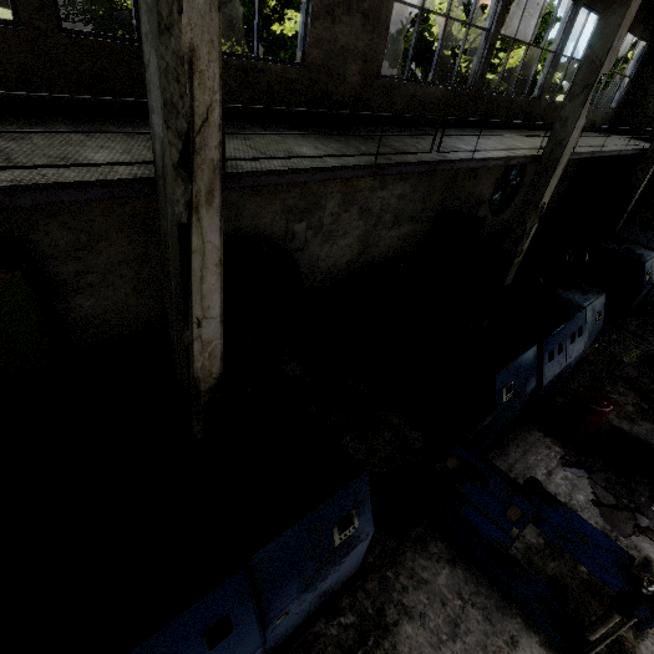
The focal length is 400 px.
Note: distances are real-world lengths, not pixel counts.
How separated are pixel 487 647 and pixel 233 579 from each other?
342cm

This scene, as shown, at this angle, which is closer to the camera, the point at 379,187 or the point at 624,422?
the point at 624,422

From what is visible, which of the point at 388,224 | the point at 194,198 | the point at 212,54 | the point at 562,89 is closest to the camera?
the point at 212,54

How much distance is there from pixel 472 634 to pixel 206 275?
520 cm

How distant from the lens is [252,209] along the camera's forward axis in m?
7.91

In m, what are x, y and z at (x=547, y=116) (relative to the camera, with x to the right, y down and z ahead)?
(7.84, -7.50, 13.68)

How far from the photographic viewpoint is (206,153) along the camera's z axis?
12.0ft

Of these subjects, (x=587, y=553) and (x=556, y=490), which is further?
(x=556, y=490)

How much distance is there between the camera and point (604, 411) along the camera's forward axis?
6.78m

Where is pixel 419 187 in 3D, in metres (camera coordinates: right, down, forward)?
(2.61, -3.95, 11.04)

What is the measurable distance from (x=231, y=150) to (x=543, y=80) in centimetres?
1236

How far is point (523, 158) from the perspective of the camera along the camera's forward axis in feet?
29.8

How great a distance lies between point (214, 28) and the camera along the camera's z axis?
3.17m

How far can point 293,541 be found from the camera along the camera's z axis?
3754mm

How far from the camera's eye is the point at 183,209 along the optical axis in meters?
3.85

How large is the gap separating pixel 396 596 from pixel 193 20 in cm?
629

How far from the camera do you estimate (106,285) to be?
6.87m

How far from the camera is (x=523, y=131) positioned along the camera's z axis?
41.9 feet

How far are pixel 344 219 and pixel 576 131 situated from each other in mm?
5592

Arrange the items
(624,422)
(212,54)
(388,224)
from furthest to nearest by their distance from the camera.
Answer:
(388,224), (624,422), (212,54)

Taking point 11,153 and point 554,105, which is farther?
point 554,105

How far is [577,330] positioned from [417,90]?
6392 millimetres

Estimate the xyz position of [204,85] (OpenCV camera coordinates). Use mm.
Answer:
(-1025, -2046, 3350)
